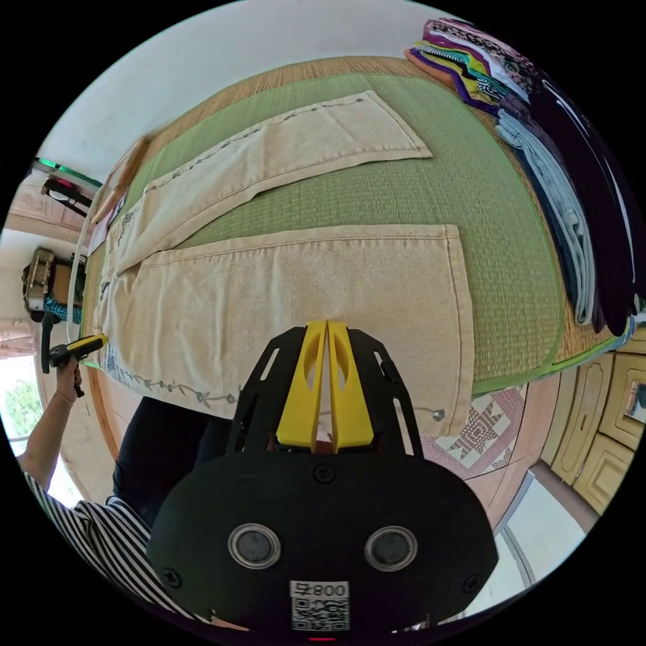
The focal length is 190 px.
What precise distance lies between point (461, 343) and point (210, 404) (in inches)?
11.58

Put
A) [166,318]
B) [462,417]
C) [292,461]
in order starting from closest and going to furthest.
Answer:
[292,461], [462,417], [166,318]

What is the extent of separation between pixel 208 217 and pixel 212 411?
271 millimetres

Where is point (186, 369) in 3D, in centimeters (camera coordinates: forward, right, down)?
(20.8, -18.8, 5.6)

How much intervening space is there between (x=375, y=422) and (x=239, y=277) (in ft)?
0.671

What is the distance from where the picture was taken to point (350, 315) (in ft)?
0.580

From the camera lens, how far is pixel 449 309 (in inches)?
6.34

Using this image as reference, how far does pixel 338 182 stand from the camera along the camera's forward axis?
0.187 meters

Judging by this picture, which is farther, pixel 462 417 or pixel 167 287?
pixel 167 287

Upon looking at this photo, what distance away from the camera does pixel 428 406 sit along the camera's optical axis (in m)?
0.159

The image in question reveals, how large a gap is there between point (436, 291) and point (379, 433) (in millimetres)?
155

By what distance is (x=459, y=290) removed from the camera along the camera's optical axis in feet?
0.525

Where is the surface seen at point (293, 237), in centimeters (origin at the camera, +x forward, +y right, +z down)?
(19.2, -3.7, -10.0)

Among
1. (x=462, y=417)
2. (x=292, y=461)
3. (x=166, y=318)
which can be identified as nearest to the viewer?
(x=292, y=461)

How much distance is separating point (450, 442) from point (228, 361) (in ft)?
2.920

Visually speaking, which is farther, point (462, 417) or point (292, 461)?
point (462, 417)

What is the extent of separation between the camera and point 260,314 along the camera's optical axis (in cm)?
19.3

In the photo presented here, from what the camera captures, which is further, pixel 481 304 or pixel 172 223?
pixel 172 223

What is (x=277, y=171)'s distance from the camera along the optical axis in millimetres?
199

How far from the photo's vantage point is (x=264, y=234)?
7.84 inches

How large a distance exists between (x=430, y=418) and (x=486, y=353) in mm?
91

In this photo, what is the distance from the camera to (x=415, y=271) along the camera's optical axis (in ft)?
0.553

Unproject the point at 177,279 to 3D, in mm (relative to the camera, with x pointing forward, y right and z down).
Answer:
(220, -220, -71)
